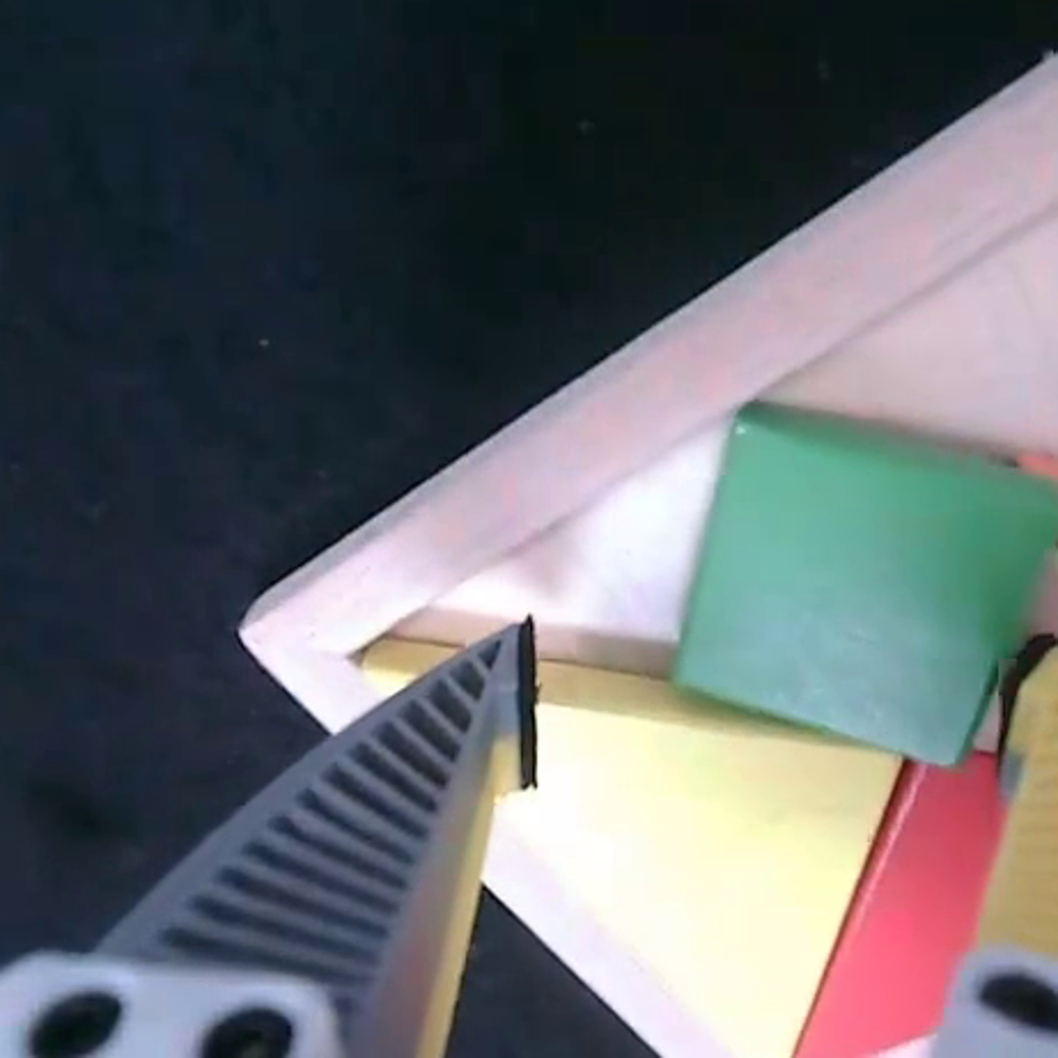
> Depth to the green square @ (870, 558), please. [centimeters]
It's 12.4 centimeters away.
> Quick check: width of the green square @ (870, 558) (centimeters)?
It's about 4.0 centimeters across.
